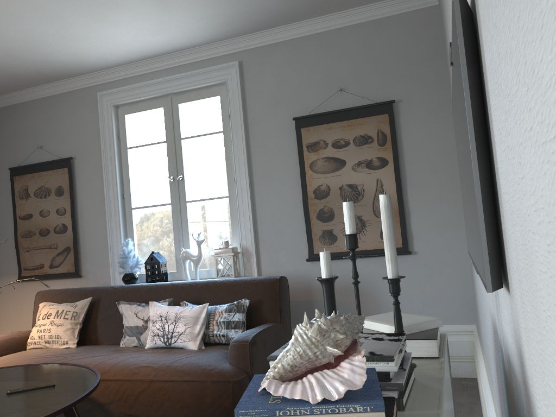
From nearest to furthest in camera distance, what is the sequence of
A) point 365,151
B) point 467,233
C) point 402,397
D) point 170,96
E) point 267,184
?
point 402,397 < point 467,233 < point 365,151 < point 267,184 < point 170,96

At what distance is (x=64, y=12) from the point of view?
327 centimetres

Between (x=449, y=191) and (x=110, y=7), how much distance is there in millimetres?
2670

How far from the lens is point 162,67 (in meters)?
4.25

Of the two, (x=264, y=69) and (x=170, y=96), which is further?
(x=170, y=96)

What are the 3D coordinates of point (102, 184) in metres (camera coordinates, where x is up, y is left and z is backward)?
(0.19, 1.62, -4.46)

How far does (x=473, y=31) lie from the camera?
3.15ft

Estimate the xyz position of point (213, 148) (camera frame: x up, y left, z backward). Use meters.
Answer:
(0.49, 0.55, -4.13)

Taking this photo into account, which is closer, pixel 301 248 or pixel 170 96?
pixel 301 248

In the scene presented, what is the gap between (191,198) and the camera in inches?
165

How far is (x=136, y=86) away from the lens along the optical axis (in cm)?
431

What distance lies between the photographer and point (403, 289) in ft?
11.6

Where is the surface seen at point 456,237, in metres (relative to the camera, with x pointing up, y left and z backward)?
(-0.22, -1.27, -3.41)

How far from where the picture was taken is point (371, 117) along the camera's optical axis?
11.8ft

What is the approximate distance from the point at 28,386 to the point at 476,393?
2553mm

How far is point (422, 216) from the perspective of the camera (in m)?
3.49

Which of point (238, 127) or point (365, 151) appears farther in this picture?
point (238, 127)

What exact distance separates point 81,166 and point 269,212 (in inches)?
76.6

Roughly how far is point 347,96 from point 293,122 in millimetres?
468

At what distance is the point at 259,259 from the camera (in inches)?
154

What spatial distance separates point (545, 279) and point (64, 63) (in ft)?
14.5

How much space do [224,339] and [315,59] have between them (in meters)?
2.22

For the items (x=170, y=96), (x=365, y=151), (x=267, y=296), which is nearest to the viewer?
(x=267, y=296)
